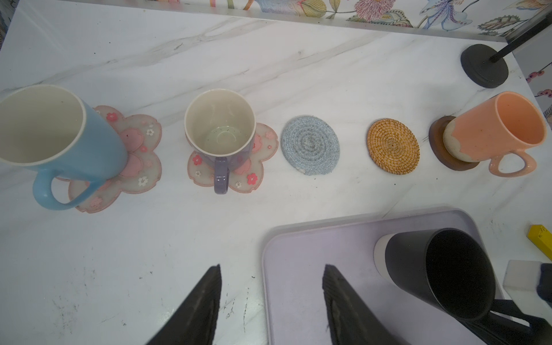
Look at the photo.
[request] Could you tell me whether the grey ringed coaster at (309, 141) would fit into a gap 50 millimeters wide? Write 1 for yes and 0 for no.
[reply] 0
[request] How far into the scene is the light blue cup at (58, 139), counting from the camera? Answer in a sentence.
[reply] The depth of the light blue cup at (58, 139) is 240 millimeters.
